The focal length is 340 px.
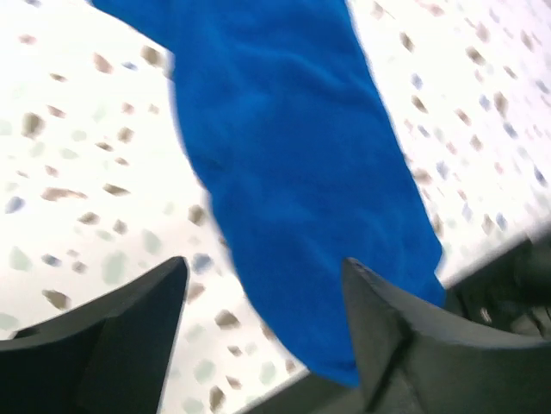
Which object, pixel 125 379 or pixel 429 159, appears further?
pixel 429 159

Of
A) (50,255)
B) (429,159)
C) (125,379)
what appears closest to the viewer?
(125,379)

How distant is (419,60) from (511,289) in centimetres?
28.2

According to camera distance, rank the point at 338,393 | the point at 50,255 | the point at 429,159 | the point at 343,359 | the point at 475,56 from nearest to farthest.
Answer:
the point at 50,255
the point at 343,359
the point at 338,393
the point at 429,159
the point at 475,56

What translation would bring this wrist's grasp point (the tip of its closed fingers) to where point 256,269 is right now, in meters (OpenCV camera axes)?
(-0.013, 0.029, 0.151)

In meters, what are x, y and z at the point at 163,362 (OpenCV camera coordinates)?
(-0.042, 0.055, 0.119)

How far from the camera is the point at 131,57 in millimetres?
288

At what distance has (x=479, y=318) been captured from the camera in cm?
37.0

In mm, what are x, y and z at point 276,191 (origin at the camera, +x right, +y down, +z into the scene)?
(-4, -17, 307)

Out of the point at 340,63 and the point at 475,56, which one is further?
the point at 475,56

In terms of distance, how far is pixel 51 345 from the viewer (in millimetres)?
61

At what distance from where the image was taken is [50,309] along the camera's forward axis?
0.260 m

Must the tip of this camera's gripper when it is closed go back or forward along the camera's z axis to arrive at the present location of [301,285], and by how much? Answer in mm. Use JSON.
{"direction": "forward", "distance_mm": 157}

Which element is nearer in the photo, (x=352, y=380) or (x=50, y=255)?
(x=50, y=255)

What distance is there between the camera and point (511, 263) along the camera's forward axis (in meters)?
0.390

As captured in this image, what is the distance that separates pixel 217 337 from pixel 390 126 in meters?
0.274

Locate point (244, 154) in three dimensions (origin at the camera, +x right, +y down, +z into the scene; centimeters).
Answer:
(-3.2, -4.8, 29.4)

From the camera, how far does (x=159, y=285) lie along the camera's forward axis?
0.376 ft

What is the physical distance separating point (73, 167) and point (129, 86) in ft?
0.271

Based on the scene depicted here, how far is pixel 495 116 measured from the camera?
0.410m

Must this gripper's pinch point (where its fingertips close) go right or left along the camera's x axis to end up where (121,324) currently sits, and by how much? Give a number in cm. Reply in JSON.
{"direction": "left", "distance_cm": 3.4}

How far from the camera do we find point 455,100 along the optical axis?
0.392 metres

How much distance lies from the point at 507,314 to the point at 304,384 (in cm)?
24.9

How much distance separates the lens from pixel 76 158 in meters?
0.271

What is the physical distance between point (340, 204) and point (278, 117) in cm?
10.3

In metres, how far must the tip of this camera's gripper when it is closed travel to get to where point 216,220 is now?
0.156

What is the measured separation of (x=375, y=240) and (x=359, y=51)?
19.9 centimetres
